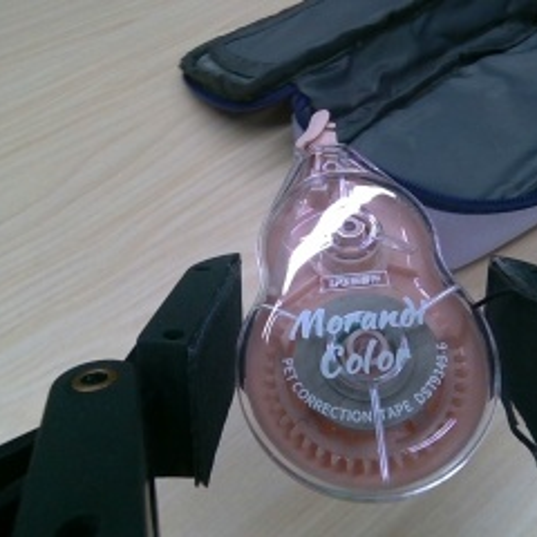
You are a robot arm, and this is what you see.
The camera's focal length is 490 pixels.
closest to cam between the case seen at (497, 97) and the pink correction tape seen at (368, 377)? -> Of the case seen at (497, 97) and the pink correction tape seen at (368, 377), nearest the camera position is the pink correction tape.
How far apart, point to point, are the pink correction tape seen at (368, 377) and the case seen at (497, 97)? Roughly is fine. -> The distance of the pink correction tape seen at (368, 377) from the case seen at (497, 97) is about 9in.
